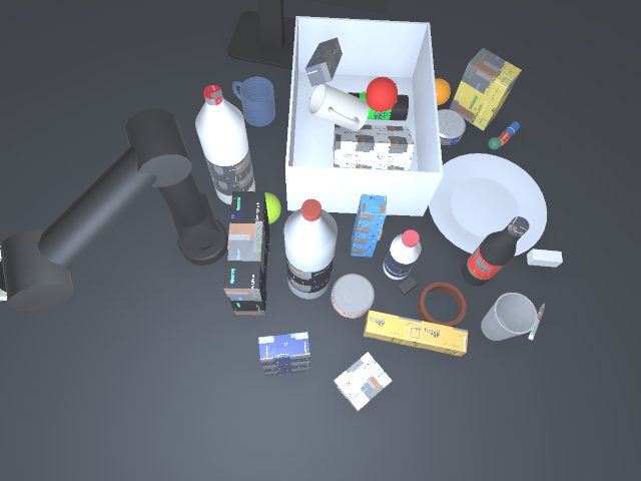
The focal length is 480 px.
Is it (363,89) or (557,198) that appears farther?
(363,89)

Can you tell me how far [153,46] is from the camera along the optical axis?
1252 mm

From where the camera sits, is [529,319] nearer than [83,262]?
Yes

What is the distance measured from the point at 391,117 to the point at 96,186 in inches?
27.89

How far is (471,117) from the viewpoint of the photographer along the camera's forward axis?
117.1 cm

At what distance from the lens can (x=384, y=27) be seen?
3.588 ft

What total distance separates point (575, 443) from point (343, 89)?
0.915 meters

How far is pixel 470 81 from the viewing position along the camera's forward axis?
3.588ft

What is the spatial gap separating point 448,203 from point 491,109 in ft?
0.804

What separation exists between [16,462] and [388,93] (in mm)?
969

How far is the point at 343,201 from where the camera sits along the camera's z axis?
1.025 metres

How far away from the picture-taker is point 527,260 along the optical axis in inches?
40.88

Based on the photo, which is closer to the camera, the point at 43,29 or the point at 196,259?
the point at 196,259

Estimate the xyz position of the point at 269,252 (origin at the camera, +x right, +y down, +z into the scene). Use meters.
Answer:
(-0.107, 0.024, 1.026)

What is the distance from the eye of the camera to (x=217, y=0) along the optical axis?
1.329m

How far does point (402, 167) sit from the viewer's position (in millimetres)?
1059

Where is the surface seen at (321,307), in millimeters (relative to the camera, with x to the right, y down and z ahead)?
(1, 135, 980)
